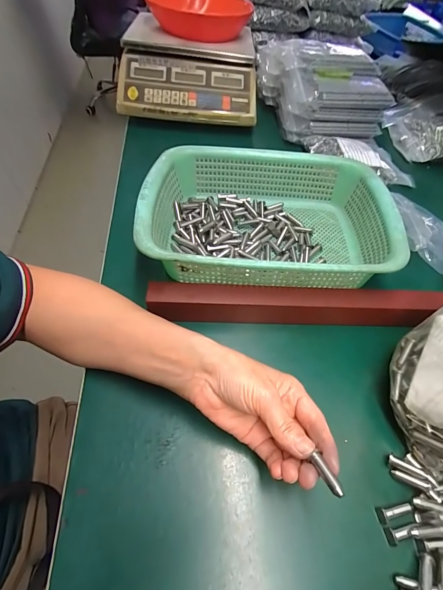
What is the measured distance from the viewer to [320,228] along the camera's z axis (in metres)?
0.429

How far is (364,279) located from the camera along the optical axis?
32.7cm

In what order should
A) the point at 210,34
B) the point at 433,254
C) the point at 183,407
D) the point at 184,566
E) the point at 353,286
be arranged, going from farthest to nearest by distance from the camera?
the point at 210,34
the point at 433,254
the point at 353,286
the point at 183,407
the point at 184,566

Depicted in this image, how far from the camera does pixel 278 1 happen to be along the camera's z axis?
70.3 cm

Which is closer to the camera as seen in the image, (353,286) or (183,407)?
(183,407)

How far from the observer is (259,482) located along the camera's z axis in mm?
277

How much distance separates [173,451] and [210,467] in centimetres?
3.4

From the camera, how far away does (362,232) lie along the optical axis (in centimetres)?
39.3

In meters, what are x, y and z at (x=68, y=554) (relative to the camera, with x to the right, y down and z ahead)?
(-0.102, 0.178, 0.228)

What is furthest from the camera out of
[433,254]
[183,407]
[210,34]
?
[210,34]

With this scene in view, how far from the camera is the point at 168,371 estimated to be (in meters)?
0.259

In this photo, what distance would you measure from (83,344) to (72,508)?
0.122 m

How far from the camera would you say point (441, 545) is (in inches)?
8.75

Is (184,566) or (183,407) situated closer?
(184,566)

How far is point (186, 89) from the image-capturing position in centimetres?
55.1

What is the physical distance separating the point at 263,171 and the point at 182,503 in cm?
39.8

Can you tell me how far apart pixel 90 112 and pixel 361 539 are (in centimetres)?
240.5

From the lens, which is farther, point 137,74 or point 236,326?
point 137,74

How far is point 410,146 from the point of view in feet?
1.844

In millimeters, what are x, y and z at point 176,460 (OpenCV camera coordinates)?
(-34, 137, 263)

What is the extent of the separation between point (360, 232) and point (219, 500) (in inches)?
13.77

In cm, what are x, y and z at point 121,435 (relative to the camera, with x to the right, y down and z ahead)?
(-8.2, 11.9, 27.4)

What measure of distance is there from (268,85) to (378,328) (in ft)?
1.798
